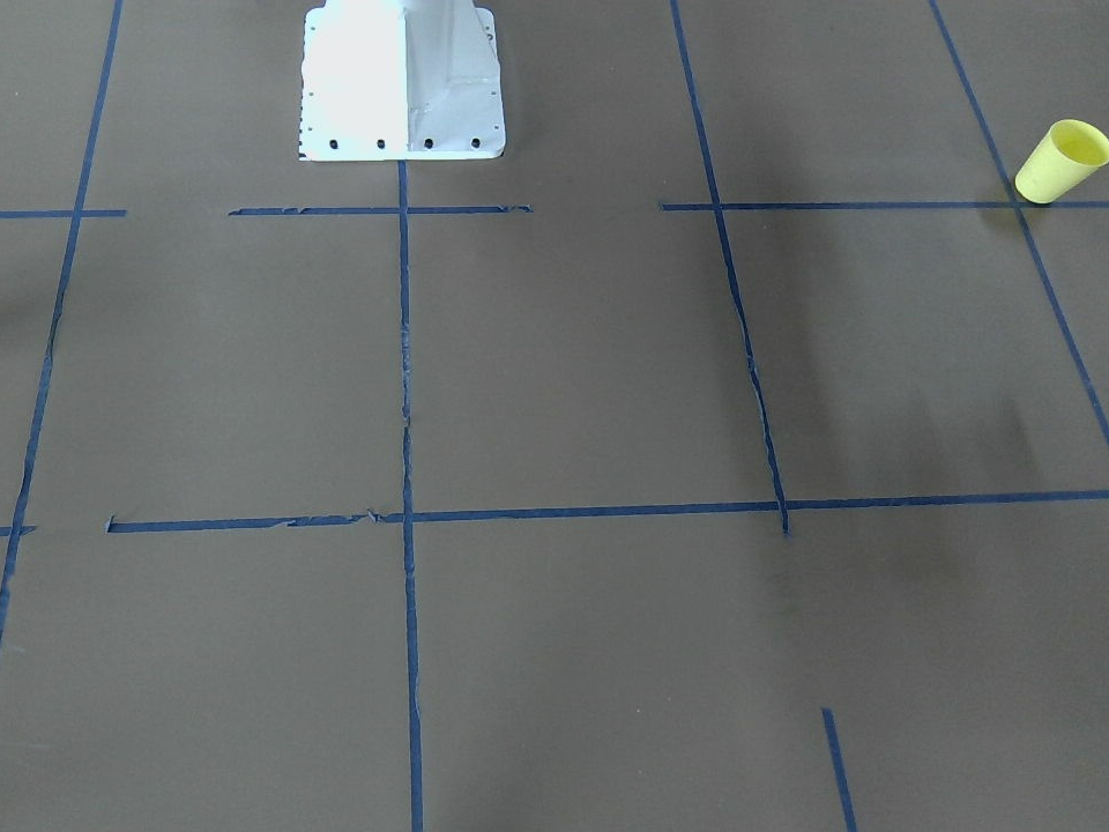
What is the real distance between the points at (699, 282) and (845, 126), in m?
0.34
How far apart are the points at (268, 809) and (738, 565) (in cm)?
51.2
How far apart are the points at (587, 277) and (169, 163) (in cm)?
54.4
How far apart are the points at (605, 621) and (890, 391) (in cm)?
43.8
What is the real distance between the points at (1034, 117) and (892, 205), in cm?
28.6
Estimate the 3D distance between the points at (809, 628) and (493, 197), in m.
0.61
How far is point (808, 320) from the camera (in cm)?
96.1
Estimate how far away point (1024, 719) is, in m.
0.78
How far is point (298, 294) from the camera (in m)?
0.94
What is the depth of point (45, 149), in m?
1.01
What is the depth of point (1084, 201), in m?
1.06
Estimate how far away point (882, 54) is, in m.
1.14
